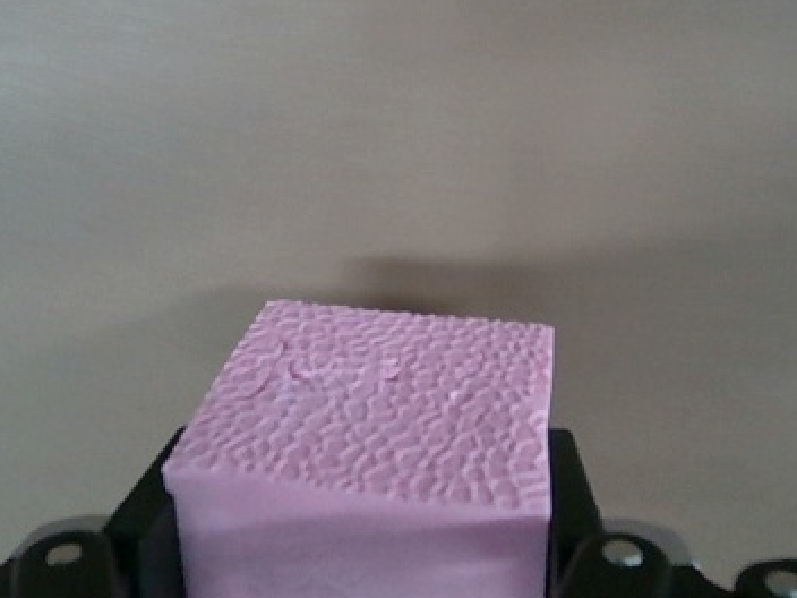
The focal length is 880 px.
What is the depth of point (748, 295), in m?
0.21
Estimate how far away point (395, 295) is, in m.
0.21
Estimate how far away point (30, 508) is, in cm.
23.1
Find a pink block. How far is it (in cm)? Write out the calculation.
Position in the image: (356, 476)
Endpoints: (175, 502), (549, 502)
Size in pixels = 549 - 175 = 374 px
Physical size ~ 5.6 cm
Depth = focal length * physical size / size in pixels = 880 * 5.6 / 374 = 13.2 cm
